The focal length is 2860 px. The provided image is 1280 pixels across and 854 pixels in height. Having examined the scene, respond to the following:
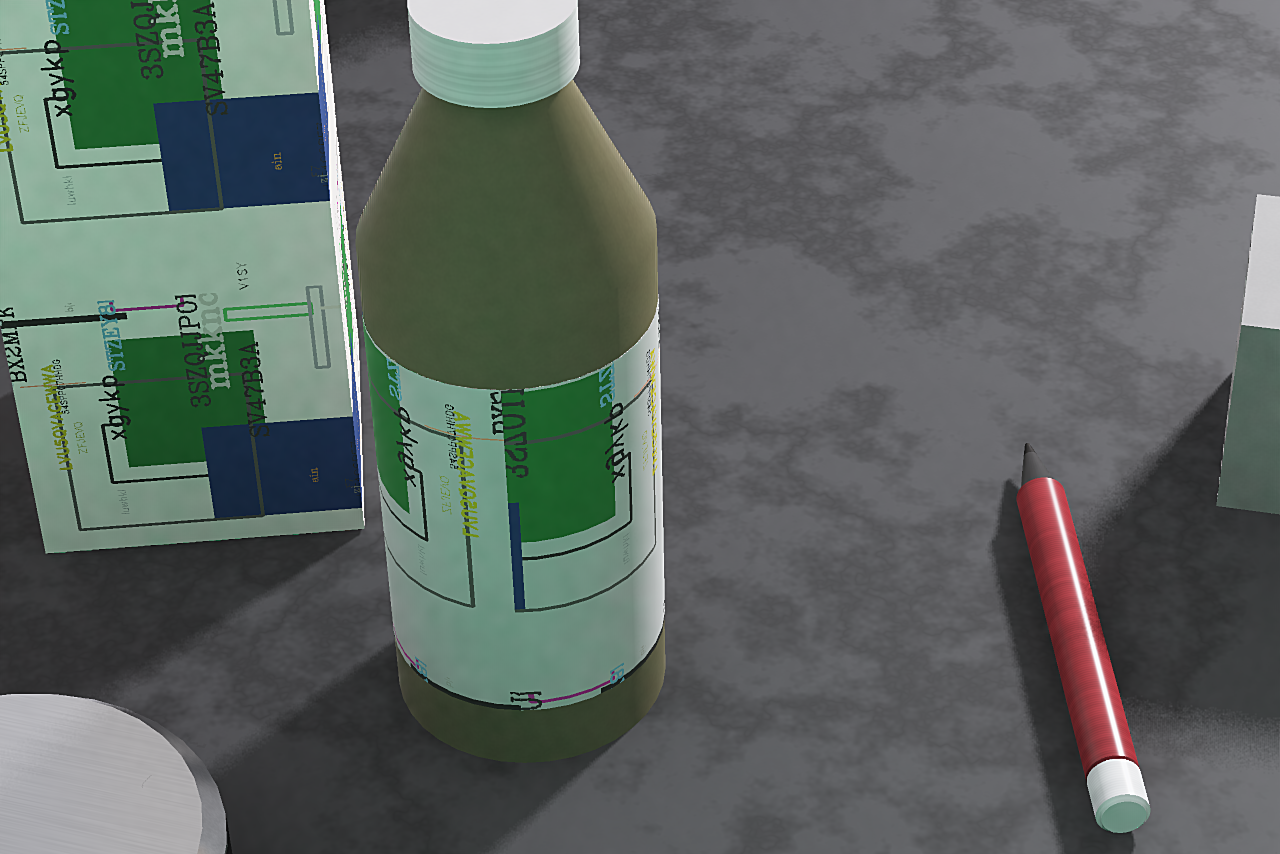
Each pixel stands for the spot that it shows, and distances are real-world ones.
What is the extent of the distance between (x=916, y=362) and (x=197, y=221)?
188mm

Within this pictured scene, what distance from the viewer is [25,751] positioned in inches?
21.20

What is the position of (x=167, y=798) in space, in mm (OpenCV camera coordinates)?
(-87, 69, 528)

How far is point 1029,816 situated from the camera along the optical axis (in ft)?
1.864

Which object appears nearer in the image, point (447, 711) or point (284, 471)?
point (447, 711)

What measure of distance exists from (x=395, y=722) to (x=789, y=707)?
82 mm

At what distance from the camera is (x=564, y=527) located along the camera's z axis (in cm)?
54.5

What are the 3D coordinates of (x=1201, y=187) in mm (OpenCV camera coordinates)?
(146, -62, 740)

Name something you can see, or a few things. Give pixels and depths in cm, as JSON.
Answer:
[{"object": "bottle", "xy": [515, 393], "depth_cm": 52.3}]

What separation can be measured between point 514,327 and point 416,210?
0.027 m

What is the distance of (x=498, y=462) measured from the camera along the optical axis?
53.3 centimetres

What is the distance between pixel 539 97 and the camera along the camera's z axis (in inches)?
19.74

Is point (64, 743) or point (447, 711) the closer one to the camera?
point (64, 743)

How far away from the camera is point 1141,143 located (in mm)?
757

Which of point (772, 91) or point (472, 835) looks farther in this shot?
point (772, 91)

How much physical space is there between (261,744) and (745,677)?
0.334ft

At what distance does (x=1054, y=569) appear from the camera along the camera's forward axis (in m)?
0.610

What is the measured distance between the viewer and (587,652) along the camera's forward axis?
56.7 centimetres
